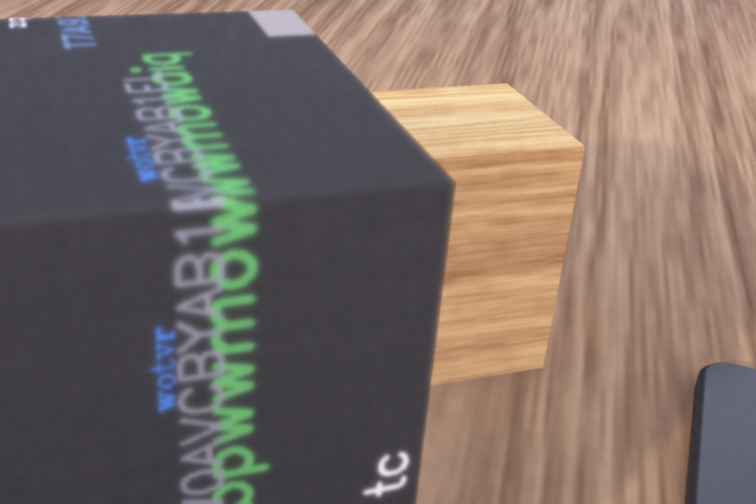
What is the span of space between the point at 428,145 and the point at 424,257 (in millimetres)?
140

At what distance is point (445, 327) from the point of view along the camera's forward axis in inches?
11.81

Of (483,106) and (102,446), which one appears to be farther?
(483,106)

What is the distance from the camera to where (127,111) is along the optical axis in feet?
0.48

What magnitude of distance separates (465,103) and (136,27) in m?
0.14

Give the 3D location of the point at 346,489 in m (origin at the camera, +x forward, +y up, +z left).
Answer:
(0.157, -0.037, 0.005)

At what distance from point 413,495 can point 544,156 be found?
14.1 cm

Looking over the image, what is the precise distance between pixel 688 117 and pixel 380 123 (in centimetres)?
41.2

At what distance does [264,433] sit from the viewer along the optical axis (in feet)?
0.48

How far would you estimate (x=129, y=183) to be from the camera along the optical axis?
0.414 feet

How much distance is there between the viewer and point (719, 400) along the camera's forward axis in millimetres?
300

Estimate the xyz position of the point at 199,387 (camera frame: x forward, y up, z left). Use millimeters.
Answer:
(137, -18, 24)

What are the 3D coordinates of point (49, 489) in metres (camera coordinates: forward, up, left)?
(0.137, -0.032, 0.044)

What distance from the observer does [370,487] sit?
15.9cm

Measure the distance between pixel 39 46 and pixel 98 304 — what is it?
2.44 inches

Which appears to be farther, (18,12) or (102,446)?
(18,12)

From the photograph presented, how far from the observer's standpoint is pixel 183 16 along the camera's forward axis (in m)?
0.19

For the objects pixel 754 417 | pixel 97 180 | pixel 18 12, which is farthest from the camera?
pixel 18 12

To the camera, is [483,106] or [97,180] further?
[483,106]

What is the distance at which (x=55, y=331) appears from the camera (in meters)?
0.13

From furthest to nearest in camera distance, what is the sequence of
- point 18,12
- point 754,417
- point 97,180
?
1. point 18,12
2. point 754,417
3. point 97,180

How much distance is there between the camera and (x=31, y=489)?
13.6cm

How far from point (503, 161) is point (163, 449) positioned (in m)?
0.16
